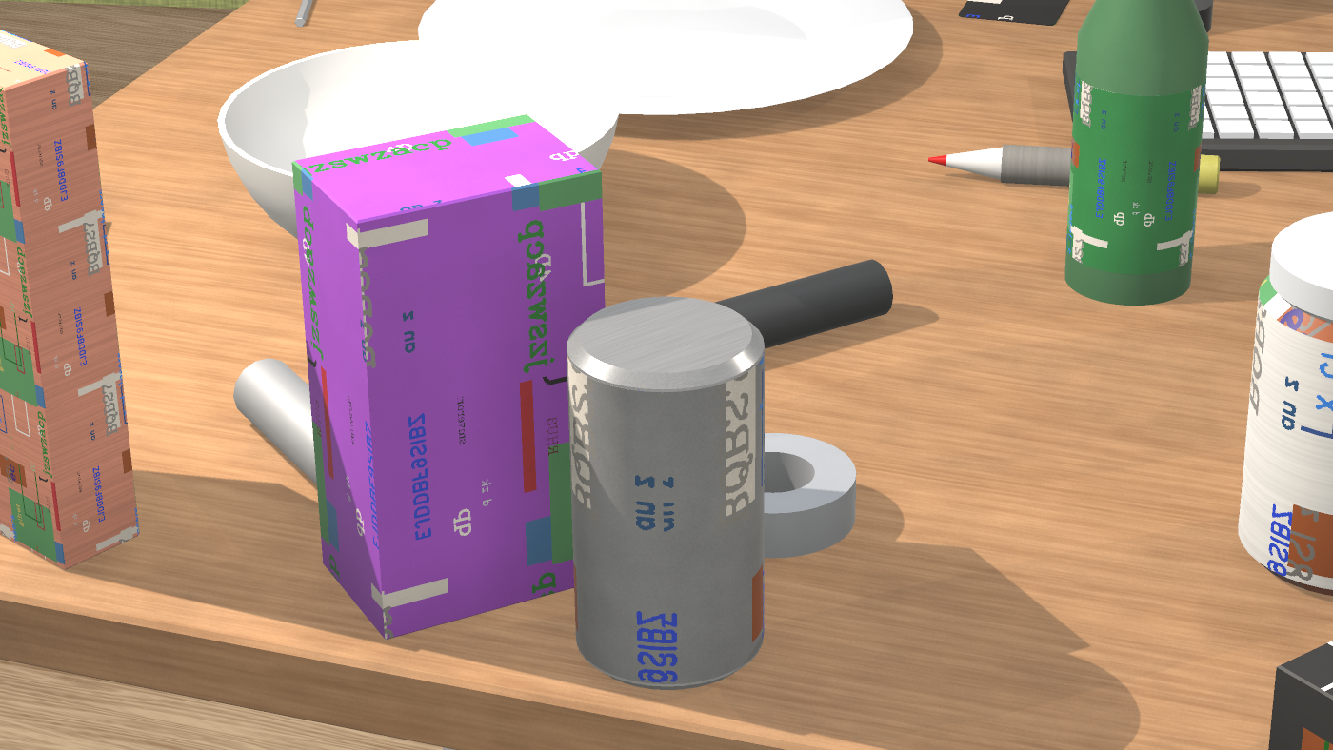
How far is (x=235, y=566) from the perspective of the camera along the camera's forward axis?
1.07 m

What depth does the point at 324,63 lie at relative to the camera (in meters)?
1.36

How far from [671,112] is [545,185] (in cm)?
45.5

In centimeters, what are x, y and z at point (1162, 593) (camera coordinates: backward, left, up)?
(-104.2, -17.9, -7.9)

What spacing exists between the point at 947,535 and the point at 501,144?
22.8cm

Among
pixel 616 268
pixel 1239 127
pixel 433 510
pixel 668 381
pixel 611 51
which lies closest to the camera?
pixel 668 381

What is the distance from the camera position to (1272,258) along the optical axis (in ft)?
3.33

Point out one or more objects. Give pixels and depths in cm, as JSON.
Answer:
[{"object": "can", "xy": [667, 490], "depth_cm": 95.0}, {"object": "box", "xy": [446, 364], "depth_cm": 98.6}]

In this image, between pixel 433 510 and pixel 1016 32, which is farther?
pixel 1016 32

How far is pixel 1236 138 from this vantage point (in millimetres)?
1390

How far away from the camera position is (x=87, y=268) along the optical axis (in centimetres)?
103.1

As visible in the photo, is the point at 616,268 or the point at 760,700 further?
the point at 616,268

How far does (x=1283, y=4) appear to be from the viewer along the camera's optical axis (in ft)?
5.25

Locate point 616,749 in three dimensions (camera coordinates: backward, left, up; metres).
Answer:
(-0.985, 0.017, -0.128)

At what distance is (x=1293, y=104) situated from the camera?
4.661ft

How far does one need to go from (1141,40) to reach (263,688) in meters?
0.46

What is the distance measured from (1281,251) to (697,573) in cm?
23.7

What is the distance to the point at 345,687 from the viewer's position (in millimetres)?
1015
